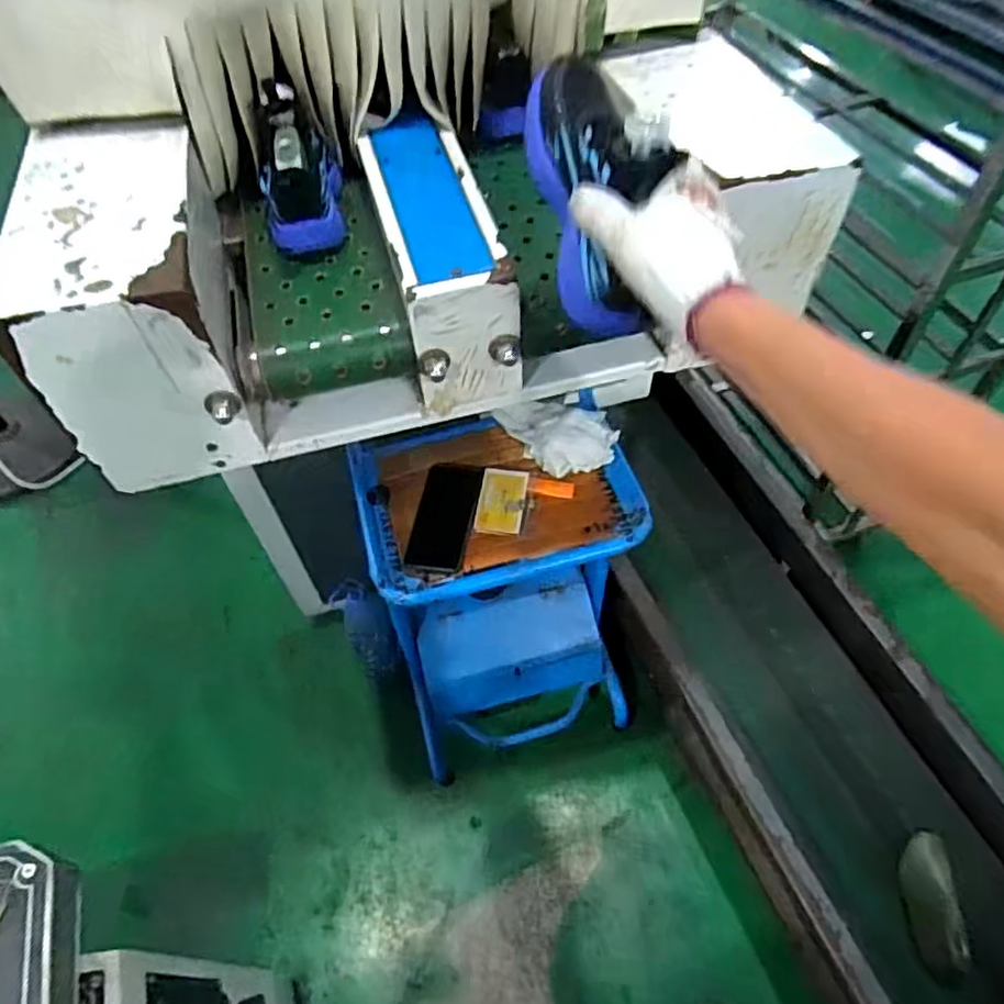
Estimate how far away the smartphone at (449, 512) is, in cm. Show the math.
Edge pixels: (460, 464), (428, 574)
Actual size across the view ≈ 15.1 cm
Apparent size = √((460 − 428)² + (574 − 464)²) = 115 px
Focal length ≈ 690 px
Distance = focal length × actual size ÷ apparent size = 690 × 15.1 ÷ 115 = 90.6 cm
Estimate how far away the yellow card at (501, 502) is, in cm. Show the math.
Edge pixels: (508, 469), (497, 535)
Actual size across the view ≈ 8.9 cm
Apparent size = √((508 − 497)² + (535 − 469)²) = 67 px
Distance = focal length × actual size ÷ apparent size = 690 × 8.9 ÷ 67 = 91.7 cm
